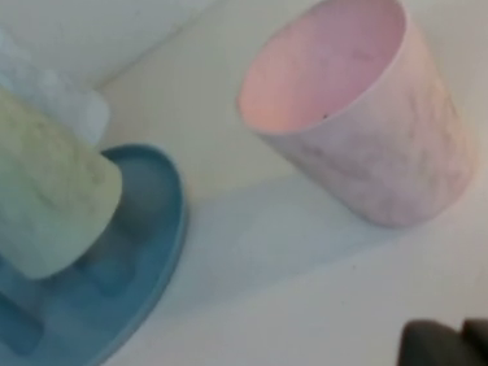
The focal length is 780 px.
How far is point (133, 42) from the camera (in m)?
0.65
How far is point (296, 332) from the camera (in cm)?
36.0
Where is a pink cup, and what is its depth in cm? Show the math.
Position in the image: (354, 53)
Endpoints: (295, 21), (427, 218)
Span in pixels = √((427 − 295)² + (218 − 21)²) = 237 px
Actual span ≈ 10.7 cm
Distance from the camera = focal length × actual span ÷ span in pixels = 780 × 10.7 ÷ 237 = 35.2 cm
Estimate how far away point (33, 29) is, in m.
0.63
